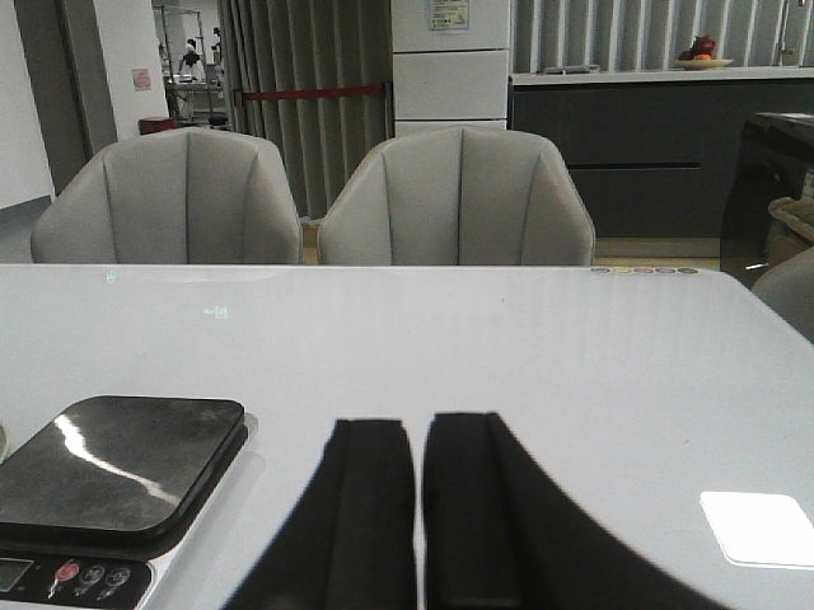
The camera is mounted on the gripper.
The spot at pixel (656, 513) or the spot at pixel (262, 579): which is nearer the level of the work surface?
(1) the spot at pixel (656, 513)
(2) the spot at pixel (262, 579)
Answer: (1) the spot at pixel (656, 513)
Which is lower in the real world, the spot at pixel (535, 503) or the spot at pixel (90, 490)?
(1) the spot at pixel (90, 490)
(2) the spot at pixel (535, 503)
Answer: (1) the spot at pixel (90, 490)
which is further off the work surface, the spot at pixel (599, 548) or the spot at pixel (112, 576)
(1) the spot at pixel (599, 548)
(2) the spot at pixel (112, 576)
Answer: (1) the spot at pixel (599, 548)
